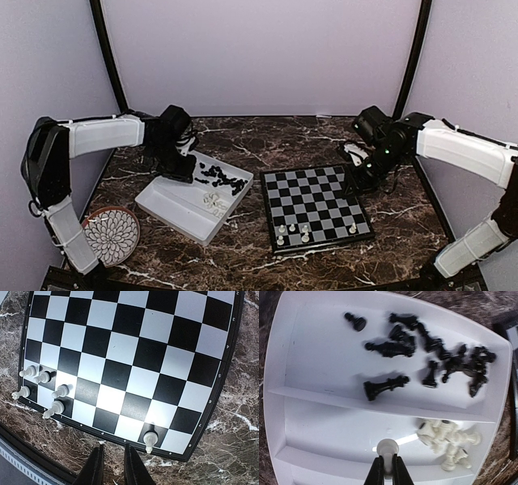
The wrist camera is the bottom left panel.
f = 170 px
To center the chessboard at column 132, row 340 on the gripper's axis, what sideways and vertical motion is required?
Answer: Adjust 20 millimeters right and 39 millimeters up.
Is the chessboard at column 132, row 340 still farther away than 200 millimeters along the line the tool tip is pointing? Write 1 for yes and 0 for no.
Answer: 0
